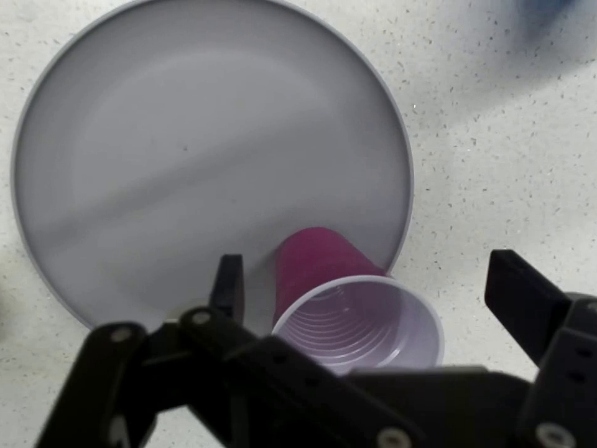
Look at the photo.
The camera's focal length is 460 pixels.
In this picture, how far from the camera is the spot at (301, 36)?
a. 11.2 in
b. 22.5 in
a

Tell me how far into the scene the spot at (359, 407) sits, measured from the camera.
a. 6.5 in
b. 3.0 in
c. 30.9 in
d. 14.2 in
b

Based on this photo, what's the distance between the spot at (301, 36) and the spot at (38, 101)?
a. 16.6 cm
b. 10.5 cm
a

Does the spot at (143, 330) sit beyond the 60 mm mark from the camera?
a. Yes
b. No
a

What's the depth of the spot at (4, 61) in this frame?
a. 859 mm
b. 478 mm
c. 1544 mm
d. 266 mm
d

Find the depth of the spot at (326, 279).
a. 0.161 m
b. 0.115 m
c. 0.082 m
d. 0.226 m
d

